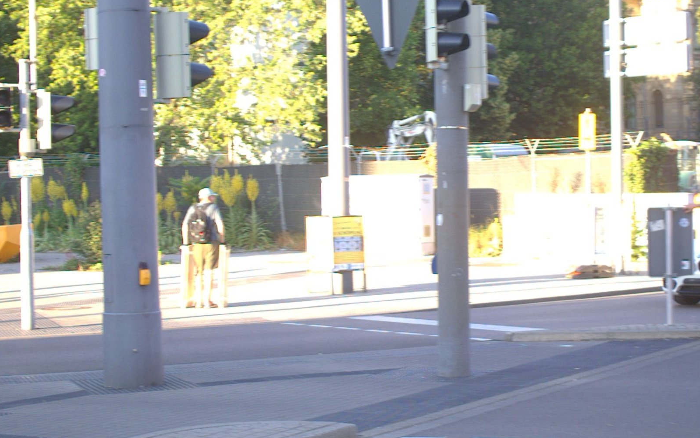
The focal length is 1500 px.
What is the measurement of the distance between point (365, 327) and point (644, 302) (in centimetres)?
503

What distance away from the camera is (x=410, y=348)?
51.3ft

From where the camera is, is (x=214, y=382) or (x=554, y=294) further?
(x=554, y=294)

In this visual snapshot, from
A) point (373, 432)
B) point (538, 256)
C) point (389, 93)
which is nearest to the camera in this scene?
point (373, 432)

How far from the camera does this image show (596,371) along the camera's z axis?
13093mm

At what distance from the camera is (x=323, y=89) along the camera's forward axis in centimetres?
5408

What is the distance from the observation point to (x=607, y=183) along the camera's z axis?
32.3m

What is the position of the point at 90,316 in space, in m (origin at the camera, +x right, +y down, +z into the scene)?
(-3.82, 1.43, 22.01)

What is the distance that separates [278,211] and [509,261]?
30.2ft

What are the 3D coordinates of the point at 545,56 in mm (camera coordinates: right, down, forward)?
(9483, -7795, 72521)

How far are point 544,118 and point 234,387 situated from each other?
206 ft

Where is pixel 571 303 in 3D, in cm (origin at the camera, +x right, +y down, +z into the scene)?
(337, 127, 2272)

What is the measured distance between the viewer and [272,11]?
51976 millimetres

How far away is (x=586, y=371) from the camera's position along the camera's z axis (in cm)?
1309

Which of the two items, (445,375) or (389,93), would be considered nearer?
(445,375)

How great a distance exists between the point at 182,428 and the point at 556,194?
23173 mm

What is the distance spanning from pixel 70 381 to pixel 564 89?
2380 inches

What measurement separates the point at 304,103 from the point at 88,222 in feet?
49.1

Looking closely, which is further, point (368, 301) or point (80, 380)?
point (368, 301)

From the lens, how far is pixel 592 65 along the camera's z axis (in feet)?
237

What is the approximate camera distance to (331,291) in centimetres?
2528

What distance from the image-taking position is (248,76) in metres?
57.5

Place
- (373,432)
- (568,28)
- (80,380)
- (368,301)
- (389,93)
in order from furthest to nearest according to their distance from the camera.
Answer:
1. (568,28)
2. (389,93)
3. (368,301)
4. (80,380)
5. (373,432)
